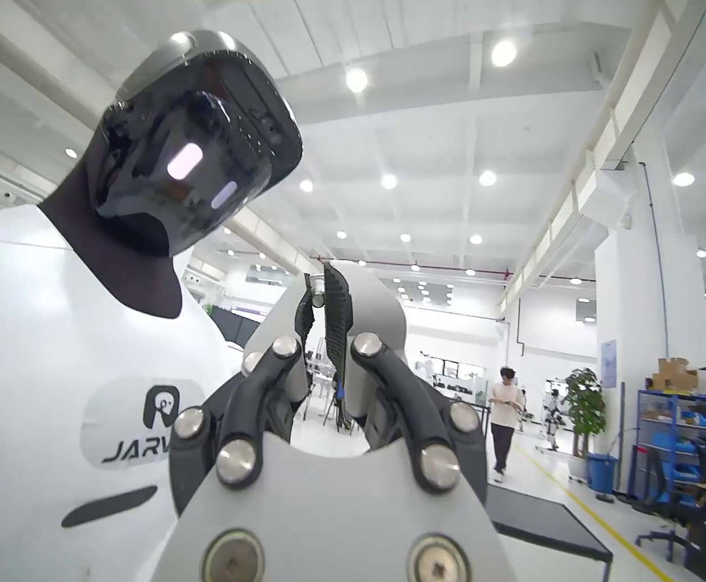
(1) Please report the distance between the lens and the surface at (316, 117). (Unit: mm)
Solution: 3651 millimetres.
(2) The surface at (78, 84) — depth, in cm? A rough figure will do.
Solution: 319 centimetres.
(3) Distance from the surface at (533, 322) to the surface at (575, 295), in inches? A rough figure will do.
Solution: 43 inches.
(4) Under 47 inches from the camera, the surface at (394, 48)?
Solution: No.
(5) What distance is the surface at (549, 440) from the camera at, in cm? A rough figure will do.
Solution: 469 centimetres.
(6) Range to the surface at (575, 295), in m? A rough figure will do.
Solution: 6.06 metres.
